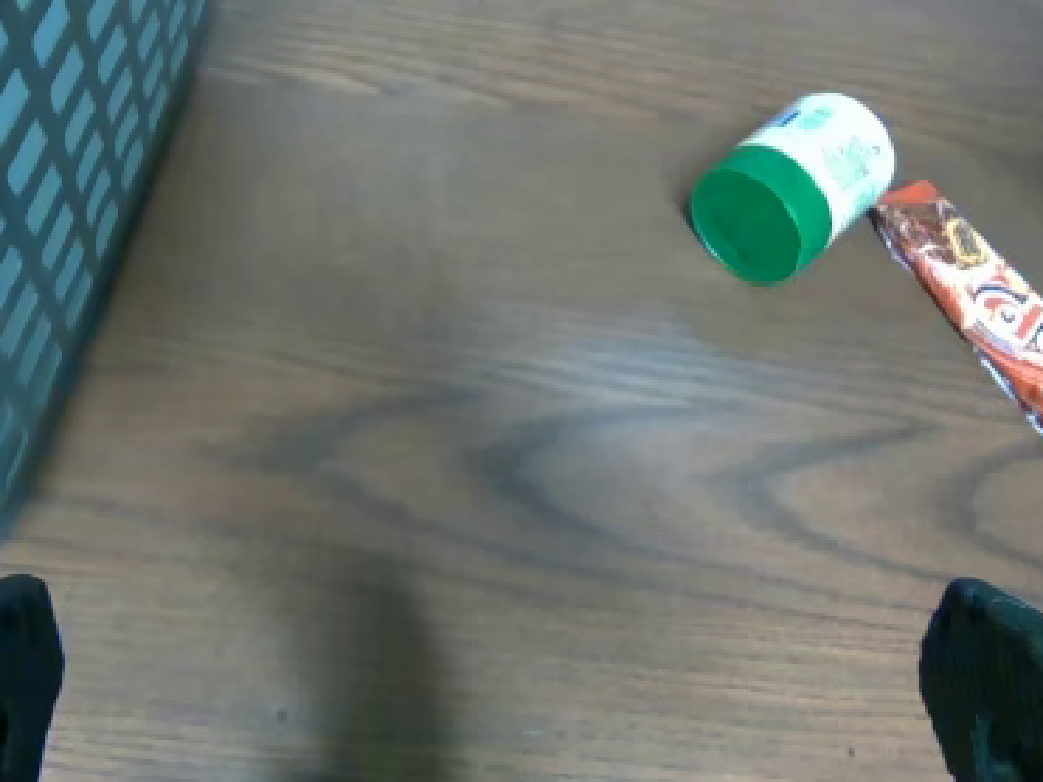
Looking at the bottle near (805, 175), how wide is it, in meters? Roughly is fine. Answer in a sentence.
Measured across, the bottle near (805, 175) comes to 0.06 meters.
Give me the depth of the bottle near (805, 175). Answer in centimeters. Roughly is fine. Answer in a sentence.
The bottle near (805, 175) appears at a camera distance of 42 centimeters.
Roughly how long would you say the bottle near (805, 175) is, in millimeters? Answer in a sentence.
The longest side of the bottle near (805, 175) is approximately 102 millimeters.
